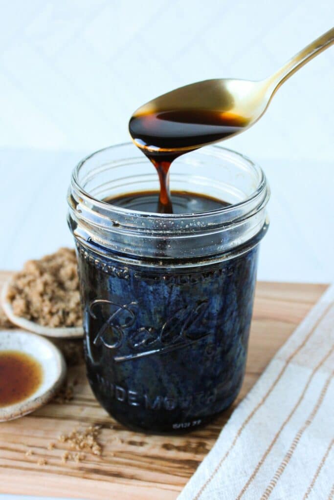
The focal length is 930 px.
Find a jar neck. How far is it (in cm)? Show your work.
Pixel: (164, 226)
Edge pixels: (69, 211), (266, 217)
Apparent span = √((266 - 69)² + (217 - 211)²) = 197 px
Real span ≈ 8.4 cm
Distance = focal length · real span / apparent span = 930 · 8.4 / 197 = 39.7 cm
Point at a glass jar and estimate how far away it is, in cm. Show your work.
Pixel: (166, 286)
Edge pixels: (164, 432), (176, 160)
Apparent span = √((176 - 164)² + (432 - 160)²) = 272 px
Real span ≈ 12.2 cm
Distance = focal length · real span / apparent span = 930 · 12.2 / 272 = 41.7 cm
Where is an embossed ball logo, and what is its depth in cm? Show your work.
Pixel: (146, 335)
Edge pixels: (97, 331), (205, 329)
Apparent span = √((205 - 97)² + (331 - 329)²) = 108 px
Real span ≈ 4.8 cm
Distance = focal length · real span / apparent span = 930 · 4.8 / 108 = 41.3 cm
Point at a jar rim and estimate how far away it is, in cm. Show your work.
Pixel: (169, 216)
Edge pixels: (75, 188), (265, 185)
Apparent span = √((265 - 75)² + (188 - 185)²) = 190 px
Real span ≈ 8.2 cm
Distance = focal length · real span / apparent span = 930 · 8.2 / 190 = 40.1 cm
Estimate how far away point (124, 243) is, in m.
0.396
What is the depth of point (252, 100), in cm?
41.8
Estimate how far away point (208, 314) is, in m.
0.410
